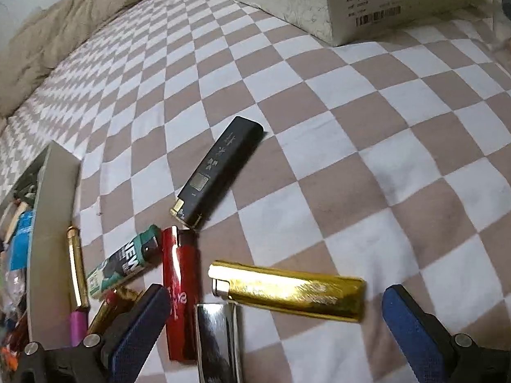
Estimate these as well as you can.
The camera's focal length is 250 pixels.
Q1. For this photo, is the chrome lighter located at (220, 366) or the red lighter located at (180, 293) closer to the camera? Reply in plain English.
A1. The chrome lighter, it seems.

Q2. Tell me how long the black lighter located at (218, 172) is, end to end. Give it in cm. Reply in plain English.
A2. I'd put the black lighter located at (218, 172) at 7.9 centimetres.

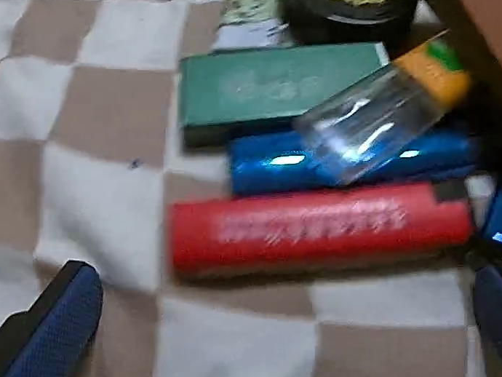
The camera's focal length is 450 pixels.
Q3. For this photo, is the green case or the long red lighter closer to the camera? Reply in plain English.
A3. The long red lighter, it seems.

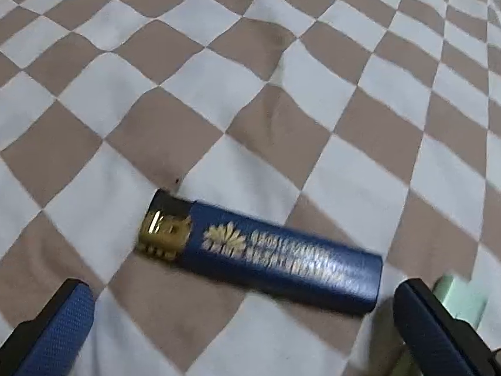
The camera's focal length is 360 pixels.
Q4. For this photo, is the checked bedspread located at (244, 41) or the pale green lighter located at (464, 300) closer to the camera? Reply in plain English.
A4. The pale green lighter, it seems.

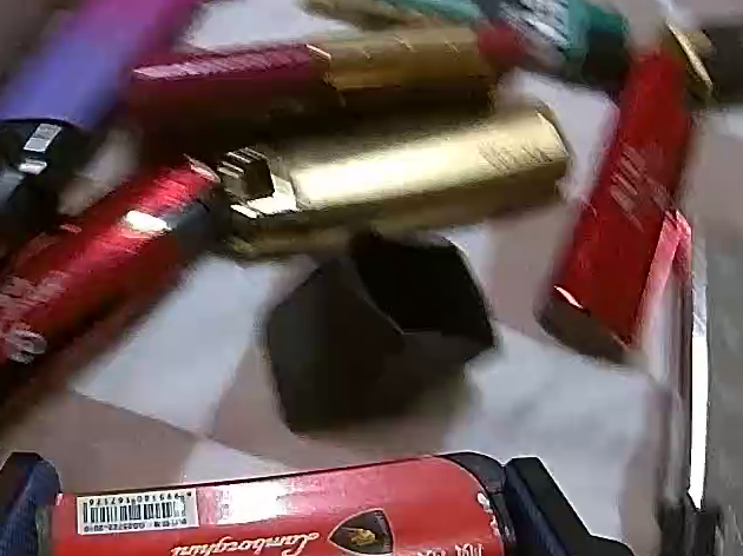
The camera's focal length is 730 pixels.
Q5. For this photo, is the black cap or the gold lighter closer to the camera? Reply in plain English.
A5. The black cap, it seems.

